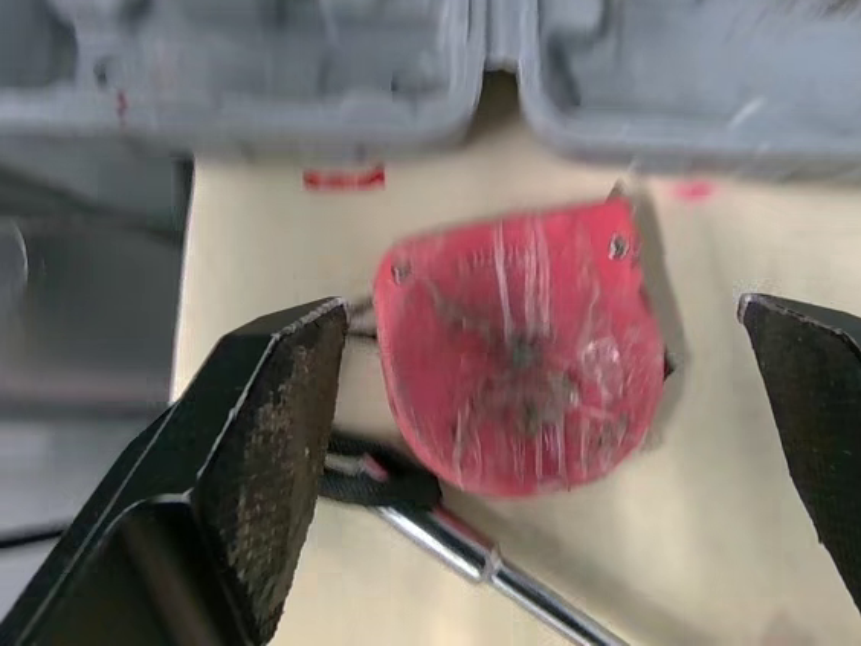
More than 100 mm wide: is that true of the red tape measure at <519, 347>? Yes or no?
No.

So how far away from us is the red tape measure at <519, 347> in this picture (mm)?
125 mm.

